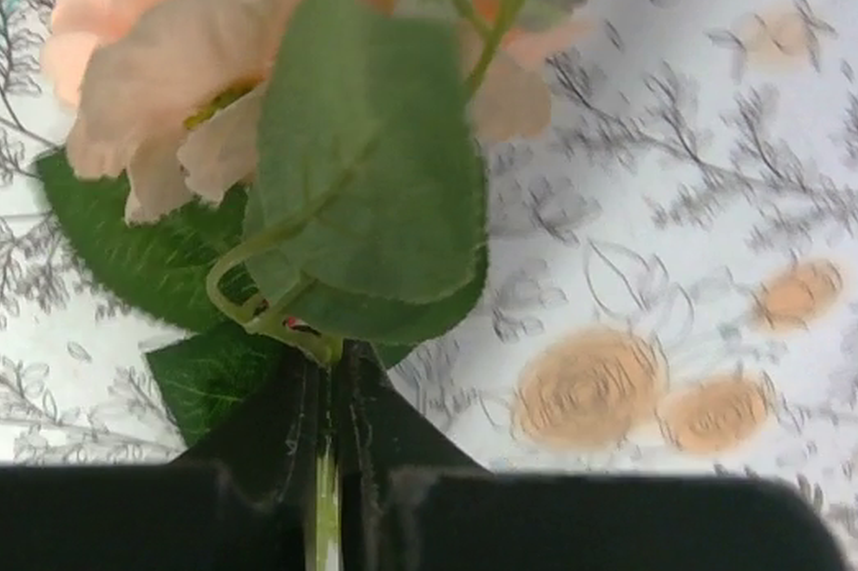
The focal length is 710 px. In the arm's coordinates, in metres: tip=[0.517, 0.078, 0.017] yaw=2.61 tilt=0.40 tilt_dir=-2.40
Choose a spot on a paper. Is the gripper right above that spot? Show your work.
Paper: pixel (750, 317)
Where the gripper would land: (325, 314)
Gap right in the image ≈ 0.107 m
Gap up in the image ≈ -0.010 m
Image right, in the arm's axes = (cos(yaw), sin(yaw)) = (cos(2.61), sin(2.61)) = (-0.862, 0.507)
Image up, in the arm's axes = (-sin(yaw), cos(yaw)) = (-0.507, -0.862)
Move = gap right × image right + gap up × image up = 0.107 × (-0.862, 0.507) + (-0.010) × (-0.507, -0.862) = (-0.087, 0.063) m
Target = tip + move = (0.517, 0.078) + (-0.087, 0.063) = (0.430, 0.141) m
Length of the move = √((-0.087)² + 0.063²) = 0.107 m
Lined up (within 0.02 m)? 0.107 ≥ 0.02, so no
